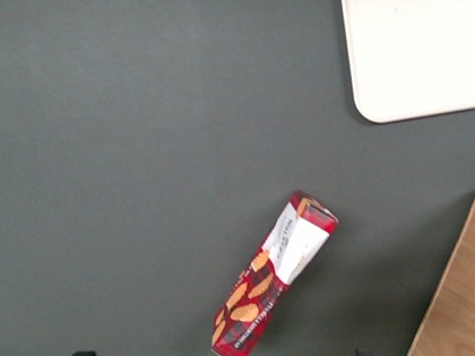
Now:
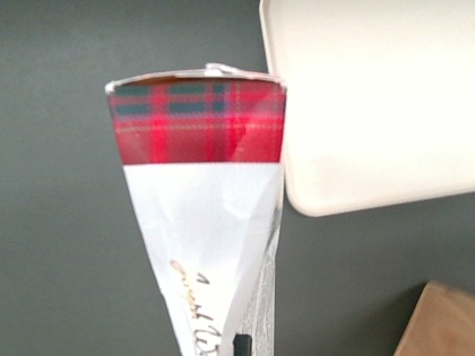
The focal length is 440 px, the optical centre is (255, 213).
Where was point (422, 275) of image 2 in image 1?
[474, 182]
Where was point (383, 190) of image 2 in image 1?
[440, 99]
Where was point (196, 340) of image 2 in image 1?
moved
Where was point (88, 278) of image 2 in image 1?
[164, 185]
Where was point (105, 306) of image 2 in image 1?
[178, 213]
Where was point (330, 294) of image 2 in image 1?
[391, 200]
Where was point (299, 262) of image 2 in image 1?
[362, 169]
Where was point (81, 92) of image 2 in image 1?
[167, 5]
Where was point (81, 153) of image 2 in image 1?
[164, 63]
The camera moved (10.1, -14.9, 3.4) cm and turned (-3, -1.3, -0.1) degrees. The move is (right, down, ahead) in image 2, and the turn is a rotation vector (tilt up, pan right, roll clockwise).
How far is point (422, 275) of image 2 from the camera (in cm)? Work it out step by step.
Same point in image 1: (474, 182)
Lens distortion: small
Without the rotation = (474, 182) rotated by (3, 1.3, 0.1) degrees = (488, 159)
Parallax in y = 159 - 275 = -116 px
Pixels from centre = 159 - 213 = -54 px
Depth = (focal length * move down - pixels from centre * move ahead) / parallax = (440 * (-14.9) - (-54) * 3.4) / (-116) = (-6556 - (-183.6)) / (-116) = -6372.4 / (-116) = 54.9 cm
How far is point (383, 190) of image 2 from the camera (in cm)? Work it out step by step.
Same point in image 1: (440, 99)
Lens distortion: small
Without the rotation = (440, 99) rotated by (3, 1.3, 0.1) degrees = (455, 73)
Parallax in y = 73 - 190 = -117 px
Pixels from centre = 73 - 213 = -140 px
Depth = (focal length * move down - pixels from centre * move ahead) / parallax = (440 * (-14.9) - (-140) * 3.4) / (-117) = (-6556 - (-476)) / (-117) = -6080 / (-117) = 52.0 cm
